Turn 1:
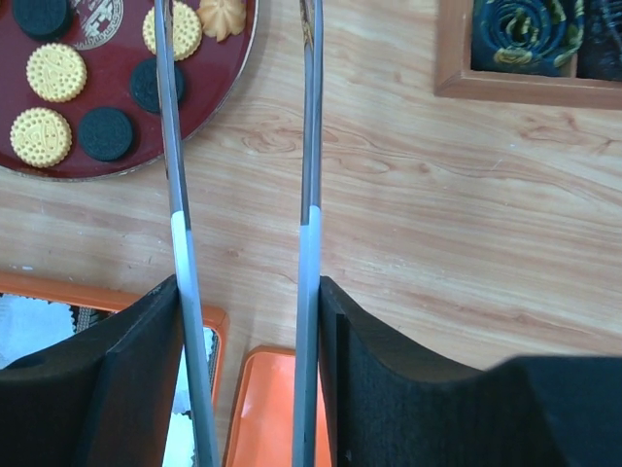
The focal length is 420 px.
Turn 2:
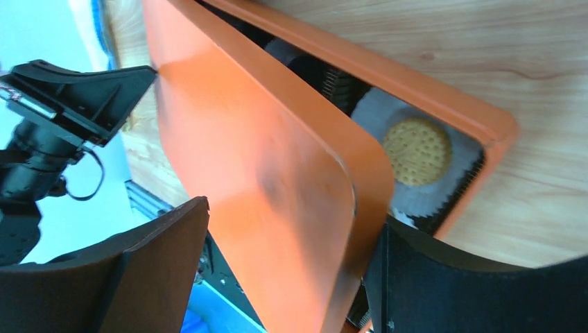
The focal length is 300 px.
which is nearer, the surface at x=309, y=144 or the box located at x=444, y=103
The surface at x=309, y=144
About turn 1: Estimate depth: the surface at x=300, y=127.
0.369 metres
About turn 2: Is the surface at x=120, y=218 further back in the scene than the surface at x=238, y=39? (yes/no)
Yes
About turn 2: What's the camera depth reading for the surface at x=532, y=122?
0.166 metres
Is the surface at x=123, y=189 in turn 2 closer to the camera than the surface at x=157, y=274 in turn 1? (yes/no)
No
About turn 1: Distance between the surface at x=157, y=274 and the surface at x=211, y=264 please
0.047 metres
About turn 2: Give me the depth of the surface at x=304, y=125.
0.105 metres
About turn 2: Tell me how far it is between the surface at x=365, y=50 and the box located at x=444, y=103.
0.081 metres
